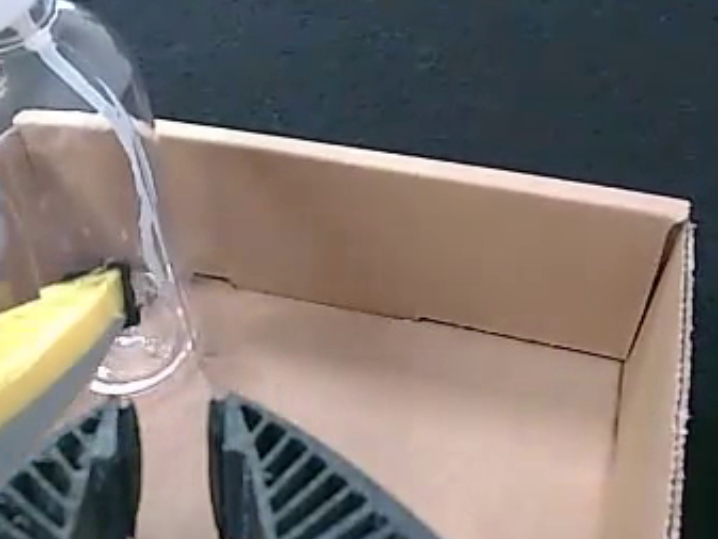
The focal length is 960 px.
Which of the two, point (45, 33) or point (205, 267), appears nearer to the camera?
point (45, 33)

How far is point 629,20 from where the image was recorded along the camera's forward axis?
313 mm

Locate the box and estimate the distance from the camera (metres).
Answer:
(457,382), 0.232 metres

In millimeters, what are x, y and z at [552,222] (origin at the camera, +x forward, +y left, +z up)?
(207, -39, 10)

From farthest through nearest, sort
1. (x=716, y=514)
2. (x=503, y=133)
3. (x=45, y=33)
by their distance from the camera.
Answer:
(x=503, y=133) > (x=716, y=514) > (x=45, y=33)

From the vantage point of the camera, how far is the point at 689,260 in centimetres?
19.1

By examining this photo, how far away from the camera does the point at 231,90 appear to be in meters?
0.304

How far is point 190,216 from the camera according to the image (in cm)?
23.7

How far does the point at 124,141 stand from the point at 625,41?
0.178 m

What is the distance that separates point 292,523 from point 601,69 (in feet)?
0.739

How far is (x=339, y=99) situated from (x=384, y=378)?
102 mm

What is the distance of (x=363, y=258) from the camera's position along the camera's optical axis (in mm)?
231

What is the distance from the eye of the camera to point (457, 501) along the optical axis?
213mm

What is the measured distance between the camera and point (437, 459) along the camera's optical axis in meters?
0.220

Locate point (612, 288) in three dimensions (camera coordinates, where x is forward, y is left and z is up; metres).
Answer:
(0.217, -0.054, -0.004)

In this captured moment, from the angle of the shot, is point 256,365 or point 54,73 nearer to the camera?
point 54,73

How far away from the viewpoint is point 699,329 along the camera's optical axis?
241 millimetres

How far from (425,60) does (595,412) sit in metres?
0.131
